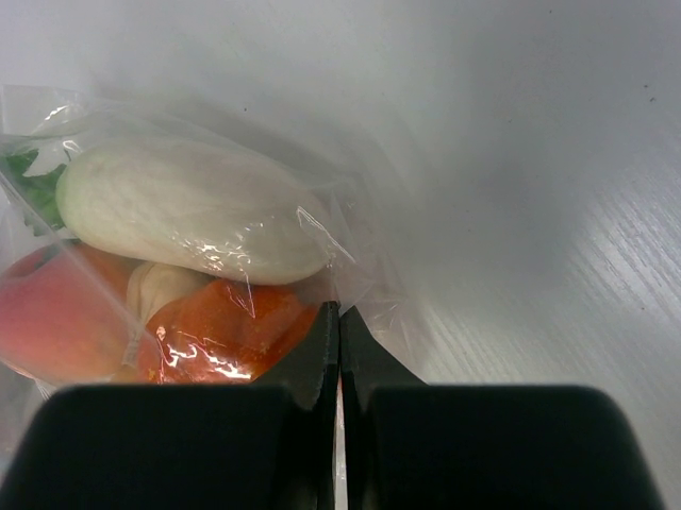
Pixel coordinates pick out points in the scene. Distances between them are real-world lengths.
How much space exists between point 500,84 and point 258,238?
0.097 meters

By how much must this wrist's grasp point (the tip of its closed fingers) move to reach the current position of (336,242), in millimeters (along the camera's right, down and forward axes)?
(-1, -26, 17)

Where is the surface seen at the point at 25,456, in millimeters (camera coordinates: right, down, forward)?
(-24, 15, 31)

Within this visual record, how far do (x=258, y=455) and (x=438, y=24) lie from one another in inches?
5.99

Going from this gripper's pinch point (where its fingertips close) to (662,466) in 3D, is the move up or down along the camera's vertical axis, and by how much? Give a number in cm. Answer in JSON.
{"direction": "down", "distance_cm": 5.3}

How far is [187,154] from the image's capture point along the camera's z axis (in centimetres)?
15.7

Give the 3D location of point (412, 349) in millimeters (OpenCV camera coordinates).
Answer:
(28, 38, 175)

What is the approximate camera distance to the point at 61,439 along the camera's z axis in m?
0.032

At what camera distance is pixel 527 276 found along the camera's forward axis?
0.149m

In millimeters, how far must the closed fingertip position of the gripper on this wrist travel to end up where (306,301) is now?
16

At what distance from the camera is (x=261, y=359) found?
0.142m

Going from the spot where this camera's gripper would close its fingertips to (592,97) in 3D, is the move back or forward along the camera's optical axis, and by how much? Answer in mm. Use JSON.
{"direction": "back", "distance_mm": 21}

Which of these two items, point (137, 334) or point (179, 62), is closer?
point (137, 334)

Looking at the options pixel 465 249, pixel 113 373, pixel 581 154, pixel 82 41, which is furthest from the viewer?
pixel 82 41

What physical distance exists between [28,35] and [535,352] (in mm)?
317

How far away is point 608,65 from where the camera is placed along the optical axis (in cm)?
12.5

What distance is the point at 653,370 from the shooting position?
0.453 ft

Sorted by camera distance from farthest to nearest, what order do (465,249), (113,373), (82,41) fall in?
1. (82,41)
2. (113,373)
3. (465,249)

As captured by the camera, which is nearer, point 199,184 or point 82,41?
point 199,184

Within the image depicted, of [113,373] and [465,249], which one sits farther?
[113,373]

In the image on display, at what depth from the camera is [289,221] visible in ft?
0.506

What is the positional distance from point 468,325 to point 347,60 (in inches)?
4.46

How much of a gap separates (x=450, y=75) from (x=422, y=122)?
18 mm

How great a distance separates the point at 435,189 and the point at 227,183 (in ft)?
0.253

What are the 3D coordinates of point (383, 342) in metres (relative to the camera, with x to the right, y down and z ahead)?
(0.016, 0.035, 0.177)

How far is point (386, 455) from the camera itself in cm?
3.2

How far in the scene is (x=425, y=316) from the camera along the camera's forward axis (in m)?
0.169
